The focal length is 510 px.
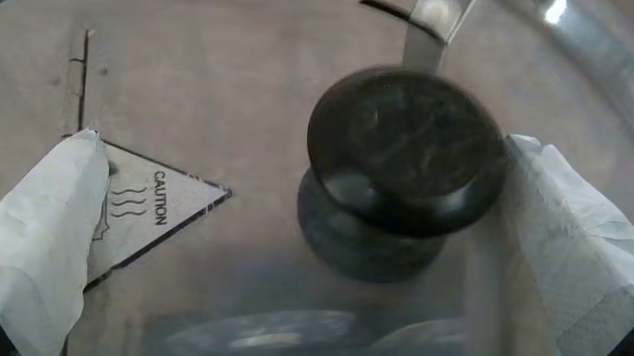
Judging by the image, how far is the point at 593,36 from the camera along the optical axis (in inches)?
6.44

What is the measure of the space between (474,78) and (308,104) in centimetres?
5.5

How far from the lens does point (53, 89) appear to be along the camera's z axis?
139 millimetres

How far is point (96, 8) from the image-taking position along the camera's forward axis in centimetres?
15.7

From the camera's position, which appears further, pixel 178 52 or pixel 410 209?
pixel 178 52

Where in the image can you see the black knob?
(400, 151)

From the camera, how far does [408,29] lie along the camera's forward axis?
0.168 m

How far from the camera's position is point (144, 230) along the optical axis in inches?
4.93

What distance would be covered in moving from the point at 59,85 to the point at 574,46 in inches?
6.15

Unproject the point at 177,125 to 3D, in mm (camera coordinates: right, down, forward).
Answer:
(-38, -14, 133)

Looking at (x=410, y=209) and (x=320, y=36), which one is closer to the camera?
(x=410, y=209)

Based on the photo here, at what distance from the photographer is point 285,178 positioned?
0.428 feet

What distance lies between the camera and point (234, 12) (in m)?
0.162

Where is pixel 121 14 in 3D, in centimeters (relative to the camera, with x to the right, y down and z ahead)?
(-6.3, -5.3, 15.7)

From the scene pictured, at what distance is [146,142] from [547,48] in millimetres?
127

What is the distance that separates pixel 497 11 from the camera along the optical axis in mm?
173

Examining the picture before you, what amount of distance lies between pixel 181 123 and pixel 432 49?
0.084m
